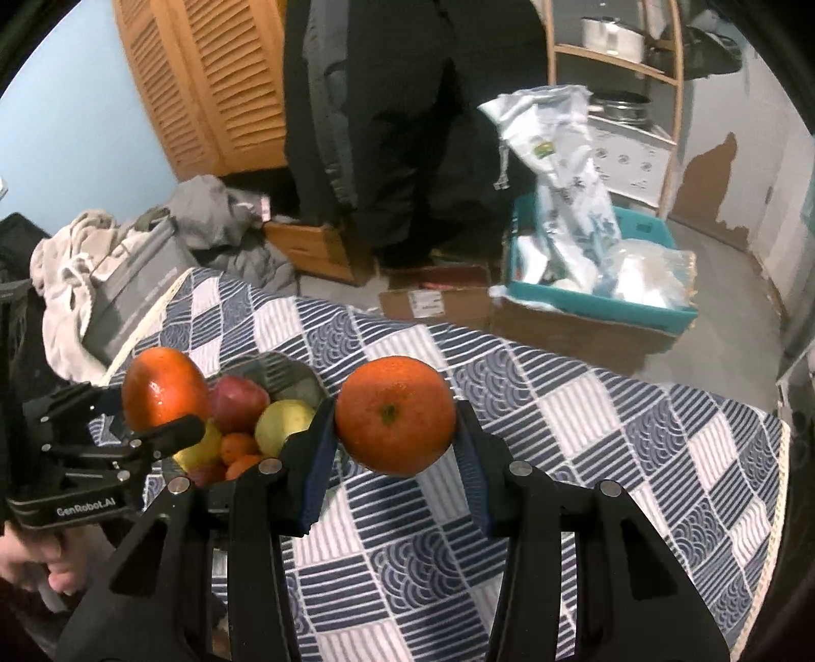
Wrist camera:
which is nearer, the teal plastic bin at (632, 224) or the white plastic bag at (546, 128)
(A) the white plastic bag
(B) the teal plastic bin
A
